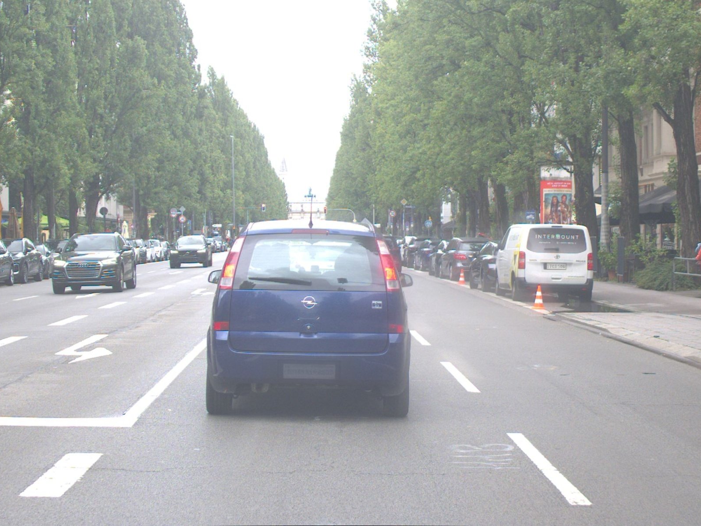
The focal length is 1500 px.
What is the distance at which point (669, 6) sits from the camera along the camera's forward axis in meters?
32.1

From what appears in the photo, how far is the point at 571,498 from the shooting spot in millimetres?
8944

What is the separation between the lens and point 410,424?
1181 cm

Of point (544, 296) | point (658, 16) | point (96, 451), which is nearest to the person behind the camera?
point (96, 451)

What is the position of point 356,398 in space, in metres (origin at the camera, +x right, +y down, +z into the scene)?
(0.04, 1.03, 11.48)

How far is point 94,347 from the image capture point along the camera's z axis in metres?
19.6

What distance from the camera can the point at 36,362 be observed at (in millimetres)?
17248

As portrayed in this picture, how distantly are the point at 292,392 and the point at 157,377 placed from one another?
15.5 ft

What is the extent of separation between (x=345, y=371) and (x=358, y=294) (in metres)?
0.65

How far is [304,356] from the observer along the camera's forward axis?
11.4 meters

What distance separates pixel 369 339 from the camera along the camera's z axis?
449 inches

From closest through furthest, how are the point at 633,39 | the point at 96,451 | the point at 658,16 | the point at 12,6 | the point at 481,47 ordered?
the point at 96,451 → the point at 658,16 → the point at 633,39 → the point at 481,47 → the point at 12,6

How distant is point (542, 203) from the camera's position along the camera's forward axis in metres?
69.2

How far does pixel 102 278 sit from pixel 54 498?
32.6 m

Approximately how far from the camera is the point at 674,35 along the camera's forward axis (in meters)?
32.7

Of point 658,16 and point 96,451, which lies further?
point 658,16

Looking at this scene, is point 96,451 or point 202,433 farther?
point 202,433

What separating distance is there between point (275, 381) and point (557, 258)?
24616mm

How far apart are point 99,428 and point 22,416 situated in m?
1.10

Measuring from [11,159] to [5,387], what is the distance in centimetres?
5819

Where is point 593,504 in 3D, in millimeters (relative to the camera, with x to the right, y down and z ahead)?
(1422, 1405, 8809)

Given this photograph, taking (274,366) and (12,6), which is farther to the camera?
(12,6)

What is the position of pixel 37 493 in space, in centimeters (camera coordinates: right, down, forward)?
(-183, 133, 873)
